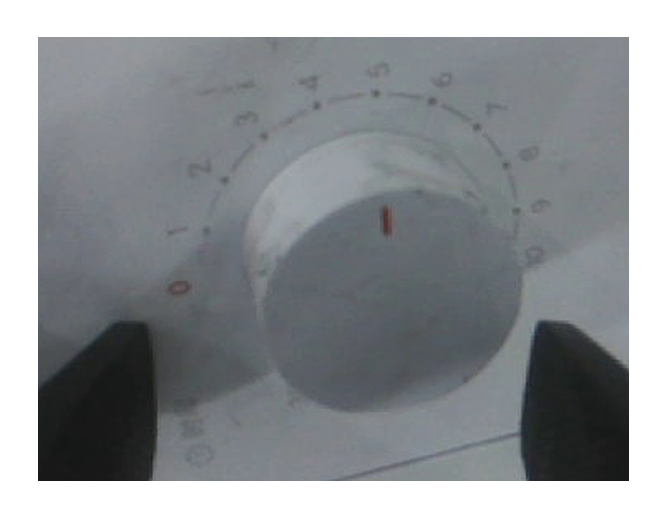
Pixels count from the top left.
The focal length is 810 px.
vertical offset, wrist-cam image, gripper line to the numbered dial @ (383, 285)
2.0 centimetres up
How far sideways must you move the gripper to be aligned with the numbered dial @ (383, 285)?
0.7 centimetres right
